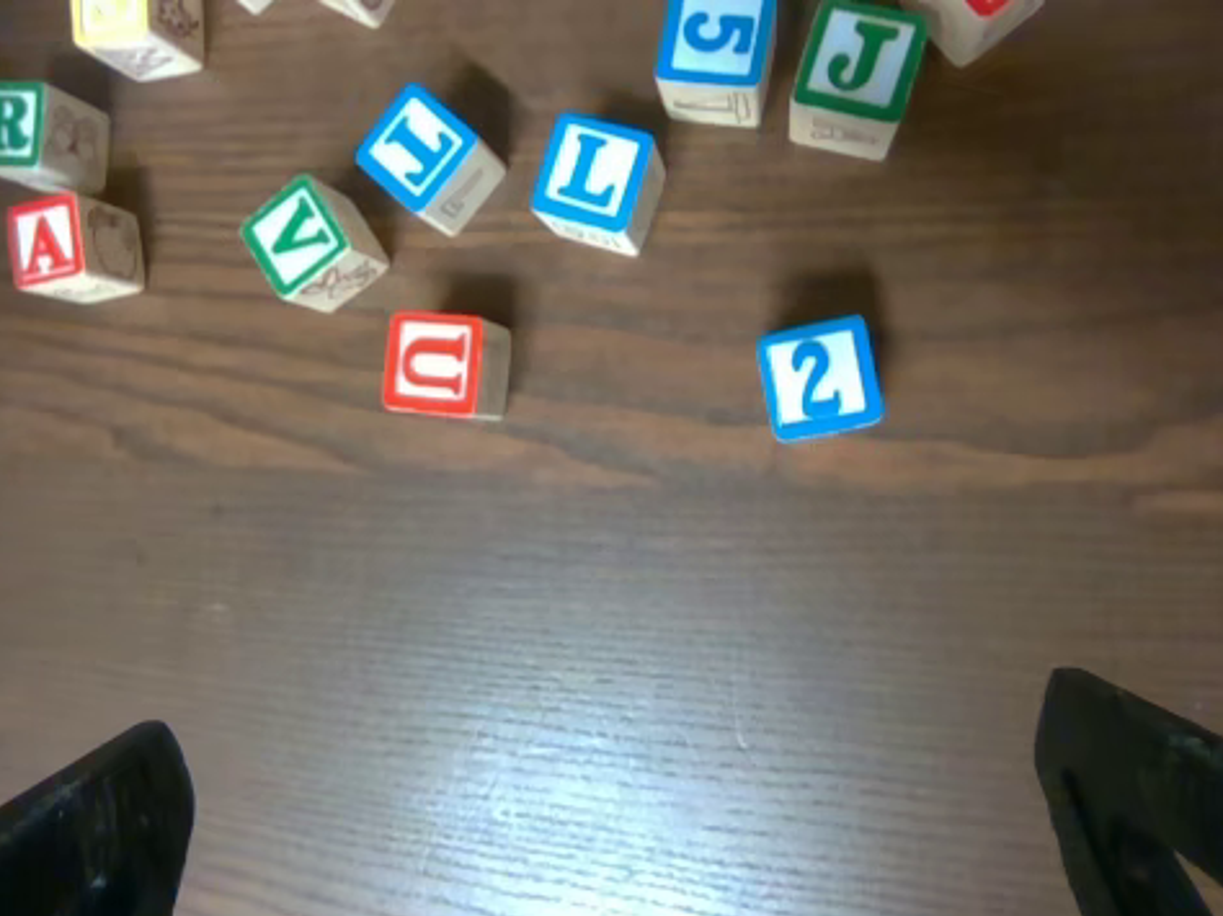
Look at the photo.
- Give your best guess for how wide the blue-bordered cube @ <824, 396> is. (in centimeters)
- Approx. 2.9 cm.
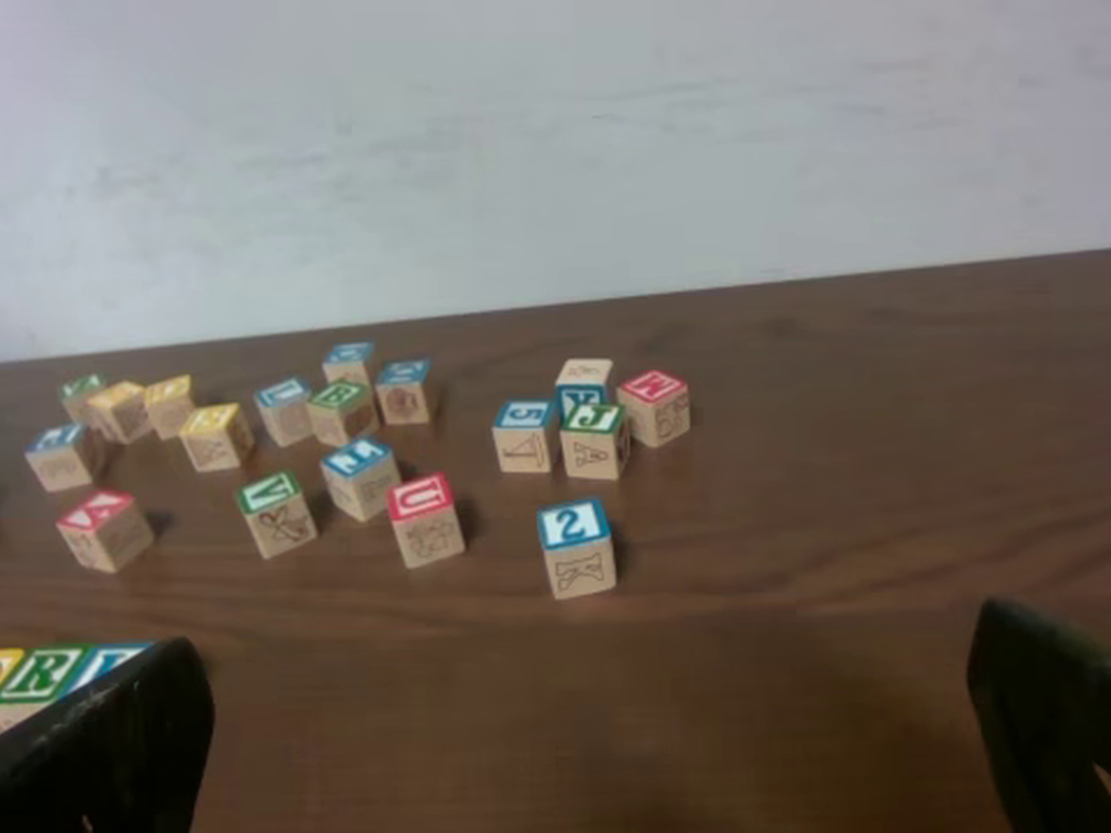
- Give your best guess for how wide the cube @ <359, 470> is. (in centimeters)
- Approx. 3.7 cm.
